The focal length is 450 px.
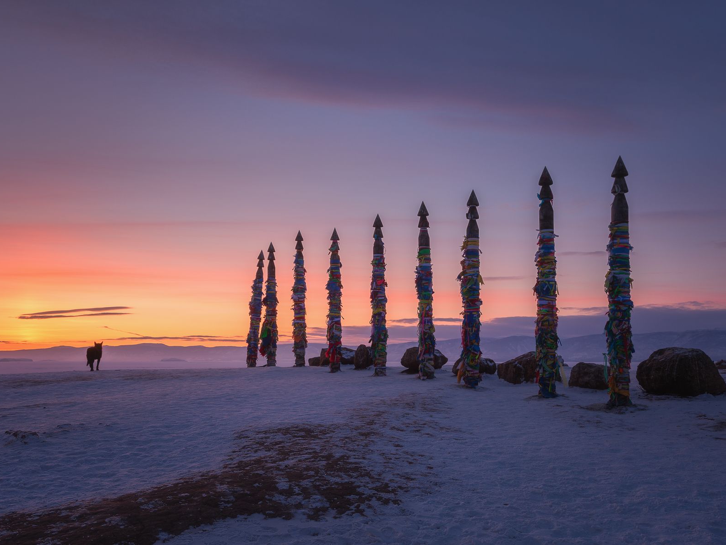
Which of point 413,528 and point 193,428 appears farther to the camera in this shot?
point 193,428

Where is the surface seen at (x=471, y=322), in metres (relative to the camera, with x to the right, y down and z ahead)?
(4.61, 2.17, 19.06)

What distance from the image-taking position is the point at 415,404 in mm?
13724

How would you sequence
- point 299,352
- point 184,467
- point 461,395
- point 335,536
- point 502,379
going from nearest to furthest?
1. point 335,536
2. point 184,467
3. point 461,395
4. point 502,379
5. point 299,352

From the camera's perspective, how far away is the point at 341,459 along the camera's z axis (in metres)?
7.77

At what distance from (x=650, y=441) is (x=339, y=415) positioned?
23.6ft

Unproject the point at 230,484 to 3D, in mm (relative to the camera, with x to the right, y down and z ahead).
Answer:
(-1906, 3064, 6501)

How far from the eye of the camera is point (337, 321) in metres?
26.0

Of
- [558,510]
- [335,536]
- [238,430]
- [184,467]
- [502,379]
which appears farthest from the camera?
[502,379]

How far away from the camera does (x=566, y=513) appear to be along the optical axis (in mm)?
6029

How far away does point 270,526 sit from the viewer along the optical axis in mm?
5263

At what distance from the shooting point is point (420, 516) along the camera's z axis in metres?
5.83

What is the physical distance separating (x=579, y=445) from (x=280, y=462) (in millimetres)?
6172

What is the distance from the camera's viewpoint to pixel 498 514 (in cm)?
598

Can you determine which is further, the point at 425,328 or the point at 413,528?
the point at 425,328

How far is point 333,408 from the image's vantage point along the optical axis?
13251 millimetres

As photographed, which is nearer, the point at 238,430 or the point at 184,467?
the point at 184,467

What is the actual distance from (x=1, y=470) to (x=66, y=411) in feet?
18.2

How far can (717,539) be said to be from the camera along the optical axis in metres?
5.26

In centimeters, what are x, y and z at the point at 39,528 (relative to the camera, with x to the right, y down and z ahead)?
(-380, 301, 533)

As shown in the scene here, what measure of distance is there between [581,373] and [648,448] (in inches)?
357

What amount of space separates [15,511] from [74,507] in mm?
830

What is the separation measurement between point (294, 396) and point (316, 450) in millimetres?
7970
